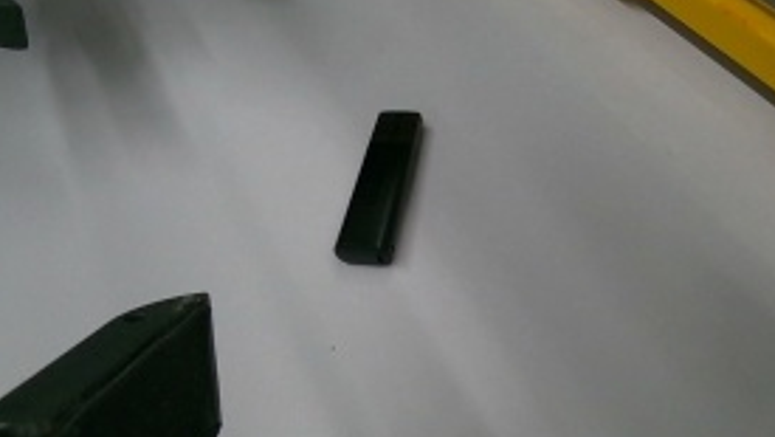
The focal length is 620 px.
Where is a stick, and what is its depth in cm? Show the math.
Location: (379, 187)
Edge pixels: (356, 182), (406, 194)
Apparent size = sqrt((406 - 356)^2 + (194 - 182)^2) = 51 px
Physical size ≈ 1.8 cm
Distance = focal length * physical size / apparent size = 620 * 1.8 / 51 = 21.9 cm
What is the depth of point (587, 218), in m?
0.196
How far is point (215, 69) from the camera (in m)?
0.260
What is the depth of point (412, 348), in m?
0.179
